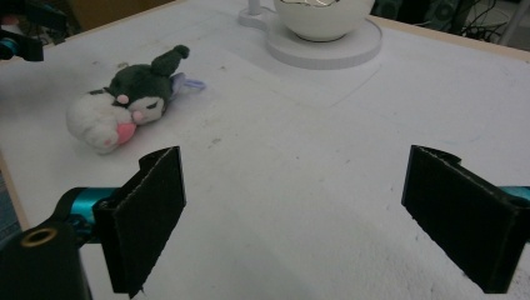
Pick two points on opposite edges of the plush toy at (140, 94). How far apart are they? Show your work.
True span: about 11.1 cm
Edge pixels: (78, 136), (175, 71)
Span in the image = sqrt((175 - 78)^2 + (136 - 71)^2) = 117 px
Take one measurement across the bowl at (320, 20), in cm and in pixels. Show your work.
True span: about 10.5 cm
Edge pixels: (281, 20), (363, 20)
Span in the image = 363 - 281 = 82 px
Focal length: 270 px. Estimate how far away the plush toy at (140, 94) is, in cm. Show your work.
Distance from the camera = focal length * true span / span in the image = 270 * 11.1 / 117 = 25.6 cm
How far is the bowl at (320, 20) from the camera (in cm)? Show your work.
Distance from the camera = focal length * true span / span in the image = 270 * 10.5 / 82 = 34.6 cm
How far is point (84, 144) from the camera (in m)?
0.282
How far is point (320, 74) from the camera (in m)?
0.338
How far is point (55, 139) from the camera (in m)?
0.292
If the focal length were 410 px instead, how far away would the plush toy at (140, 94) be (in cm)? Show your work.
Distance from the camera = focal length * true span / span in the image = 410 * 11.1 / 117 = 38.9 cm
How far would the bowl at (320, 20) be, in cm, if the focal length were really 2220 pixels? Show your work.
Distance from the camera = focal length * true span / span in the image = 2220 * 10.5 / 82 = 284.3 cm
